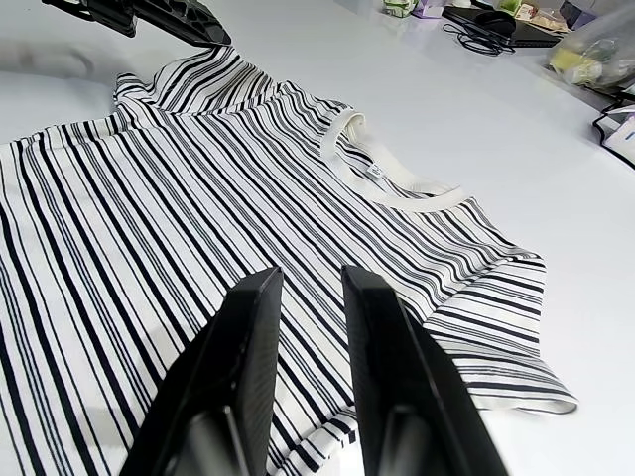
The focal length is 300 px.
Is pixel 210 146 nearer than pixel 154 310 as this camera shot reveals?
No

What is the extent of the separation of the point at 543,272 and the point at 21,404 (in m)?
0.33

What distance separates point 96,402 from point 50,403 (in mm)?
20

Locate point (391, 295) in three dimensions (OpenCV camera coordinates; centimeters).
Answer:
(1.9, 1.0, 7.6)

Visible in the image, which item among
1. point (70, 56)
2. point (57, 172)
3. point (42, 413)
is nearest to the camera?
point (42, 413)

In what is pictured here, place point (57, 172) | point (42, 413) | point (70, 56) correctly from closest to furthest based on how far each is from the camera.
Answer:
point (42, 413), point (57, 172), point (70, 56)

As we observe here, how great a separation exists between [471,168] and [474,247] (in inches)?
5.23

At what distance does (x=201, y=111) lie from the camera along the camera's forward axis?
307 mm

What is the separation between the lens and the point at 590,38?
618 mm

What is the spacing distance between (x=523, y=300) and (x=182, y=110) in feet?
1.13

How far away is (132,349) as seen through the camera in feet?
0.52

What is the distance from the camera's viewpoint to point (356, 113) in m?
0.33

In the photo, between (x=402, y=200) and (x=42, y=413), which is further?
(x=402, y=200)

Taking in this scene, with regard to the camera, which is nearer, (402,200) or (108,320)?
(108,320)

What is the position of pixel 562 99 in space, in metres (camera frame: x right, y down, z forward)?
(0.452, -0.288, 0.550)

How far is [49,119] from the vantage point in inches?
10.23

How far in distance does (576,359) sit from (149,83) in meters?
0.46

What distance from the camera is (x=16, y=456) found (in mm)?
124

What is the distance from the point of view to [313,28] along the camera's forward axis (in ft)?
1.75

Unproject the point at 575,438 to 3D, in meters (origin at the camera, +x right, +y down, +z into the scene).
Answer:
(0.153, 0.108, 0.174)

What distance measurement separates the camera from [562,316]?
0.23 m

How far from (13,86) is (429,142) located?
0.43 metres

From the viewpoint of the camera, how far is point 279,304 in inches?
4.06
